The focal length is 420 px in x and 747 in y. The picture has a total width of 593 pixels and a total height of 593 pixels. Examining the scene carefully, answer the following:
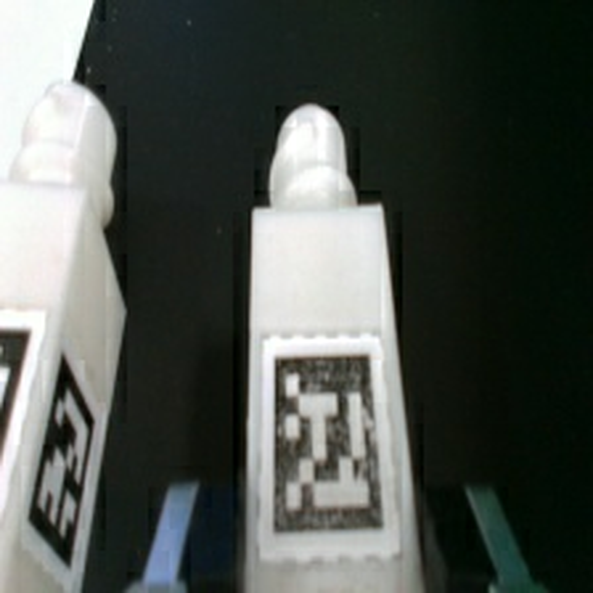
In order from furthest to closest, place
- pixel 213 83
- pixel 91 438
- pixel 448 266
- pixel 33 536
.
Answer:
1. pixel 213 83
2. pixel 448 266
3. pixel 91 438
4. pixel 33 536

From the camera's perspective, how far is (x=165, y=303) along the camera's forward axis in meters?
0.12

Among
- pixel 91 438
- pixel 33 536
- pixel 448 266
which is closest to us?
pixel 33 536

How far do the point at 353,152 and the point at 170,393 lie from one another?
2.99 inches

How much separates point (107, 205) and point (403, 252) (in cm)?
8.7

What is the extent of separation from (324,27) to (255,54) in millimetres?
29

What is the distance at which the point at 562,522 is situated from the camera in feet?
0.35

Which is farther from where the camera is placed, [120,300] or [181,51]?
[181,51]

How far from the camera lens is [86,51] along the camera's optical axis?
0.15 meters

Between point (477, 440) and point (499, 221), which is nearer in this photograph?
point (477, 440)

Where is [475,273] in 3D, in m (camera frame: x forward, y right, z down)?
(0.132, 0.055, -0.003)

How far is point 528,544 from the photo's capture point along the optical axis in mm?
105

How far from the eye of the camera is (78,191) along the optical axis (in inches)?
3.69

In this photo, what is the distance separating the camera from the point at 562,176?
0.486 ft

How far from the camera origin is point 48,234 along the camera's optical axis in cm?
9.0

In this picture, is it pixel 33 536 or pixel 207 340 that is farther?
pixel 207 340

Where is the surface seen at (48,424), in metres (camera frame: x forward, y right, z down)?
(0.081, -0.049, 0.014)

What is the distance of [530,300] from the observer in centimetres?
13.0

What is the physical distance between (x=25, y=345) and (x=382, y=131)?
11.4cm

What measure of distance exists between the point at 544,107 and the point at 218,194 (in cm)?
12.3

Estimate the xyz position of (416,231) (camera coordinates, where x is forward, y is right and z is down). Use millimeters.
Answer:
(136, 38, -11)

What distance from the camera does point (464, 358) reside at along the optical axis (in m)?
0.12
